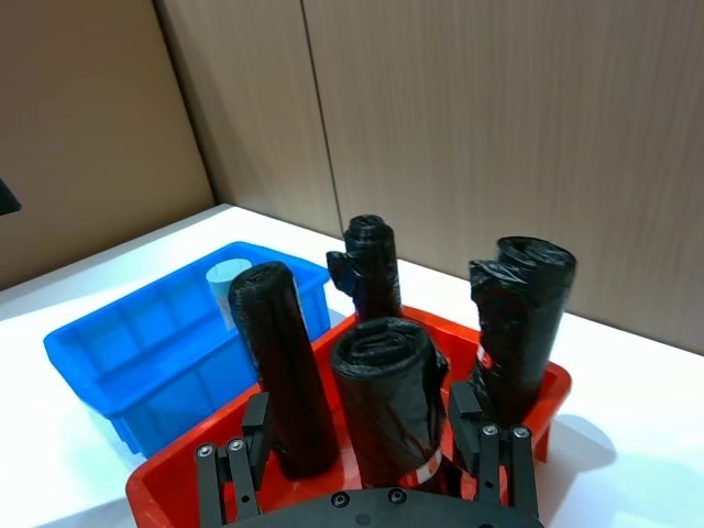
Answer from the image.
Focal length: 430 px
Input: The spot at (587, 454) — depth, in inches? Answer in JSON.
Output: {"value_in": 12.2}
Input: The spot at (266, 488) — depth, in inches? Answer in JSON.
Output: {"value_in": 12.6}
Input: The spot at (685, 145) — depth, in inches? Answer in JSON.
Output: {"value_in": 12.7}
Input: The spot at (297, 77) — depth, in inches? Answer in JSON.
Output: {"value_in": 23.8}
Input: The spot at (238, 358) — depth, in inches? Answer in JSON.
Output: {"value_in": 15.5}
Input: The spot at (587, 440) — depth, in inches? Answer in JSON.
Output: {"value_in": 12.6}
